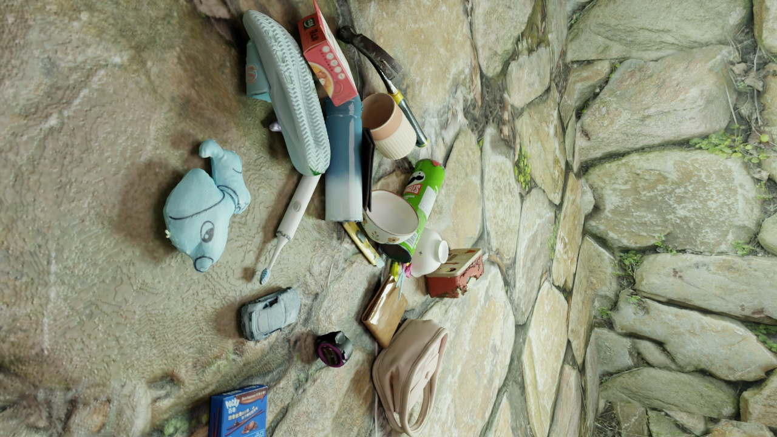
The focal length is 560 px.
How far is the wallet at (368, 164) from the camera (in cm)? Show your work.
Edge pixels: (368, 128), (368, 211)
True size across the line of sight ≈ 14.4 cm
Apparent size = 211 - 128 = 83 px
Depth = focal length × true size / apparent size = 560 × 14.4 / 83 = 97.2 cm
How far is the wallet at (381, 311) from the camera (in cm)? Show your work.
Edge pixels: (390, 275), (383, 348)
True size across the line of sight ≈ 14.5 cm
Apparent size = √((390 - 383)² + (348 - 275)²) = 73 px
Depth = focal length × true size / apparent size = 560 × 14.5 / 73 = 111.2 cm
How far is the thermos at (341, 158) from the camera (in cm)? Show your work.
Edge pixels: (344, 102), (344, 221)
True size across the line of sight ≈ 20.1 cm
Apparent size = 221 - 102 = 119 px
Depth = focal length × true size / apparent size = 560 × 20.1 / 119 = 94.6 cm
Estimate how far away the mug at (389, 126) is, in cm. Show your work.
Edge pixels: (368, 95), (404, 156)
True size across the line of sight ≈ 13.3 cm
Apparent size = √((404 - 368)² + (156 - 95)²) = 71 px
Depth = focal length × true size / apparent size = 560 × 13.3 / 71 = 104.9 cm
